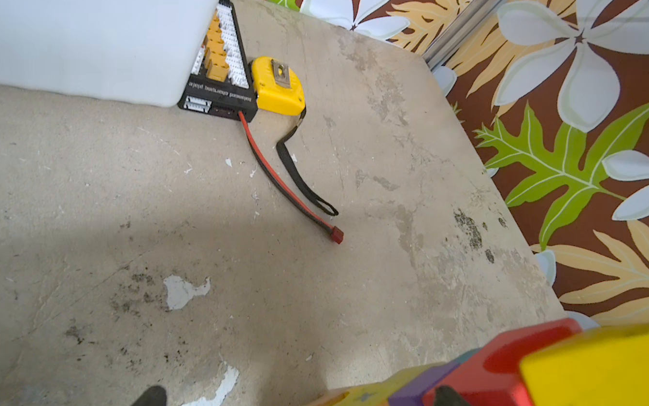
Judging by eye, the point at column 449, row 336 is 13.2 in from the camera.
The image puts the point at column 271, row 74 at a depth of 12.8 in.
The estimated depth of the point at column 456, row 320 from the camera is 13.9 in.
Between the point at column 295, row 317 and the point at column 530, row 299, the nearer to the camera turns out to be the point at column 295, row 317.
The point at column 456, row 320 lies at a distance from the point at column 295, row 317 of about 7.9 in.
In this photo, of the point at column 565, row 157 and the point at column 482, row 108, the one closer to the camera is the point at column 565, row 157.
